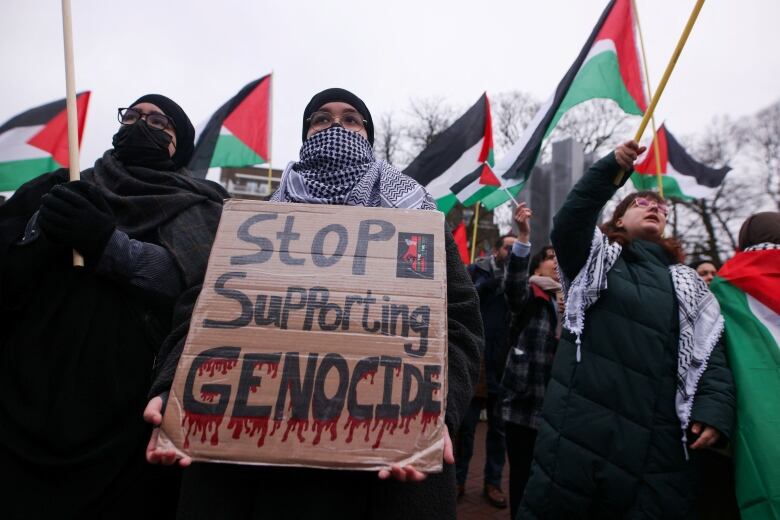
From where this photo was taken, how far away is the black glove at 77,218? Answer in m.
Answer:
1.2 meters
Depth of the person wearing glasses at 340,490 from the viewer? Answer in m.
Answer:
1.0 meters
How far back from the lens is the black face mask? Answer in m.
Answer:
1.5 meters
Say the depth of the checkered scarf at 688,308. Answer in m.
Answer:
1.6 meters
please estimate depth for pixel 135,152
Answer in m.
Answer:
1.5 meters
The person wearing glasses at 340,490 is how far from the black face mask at 143,146? Answer in m.
Answer:
1.0 meters
quick q: the eyeglasses at 342,120 under 2.1 meters from the cam?
Answer:
Yes
From the camera, how far is pixel 218,346? Answer in m.
Answer:
1.0 meters
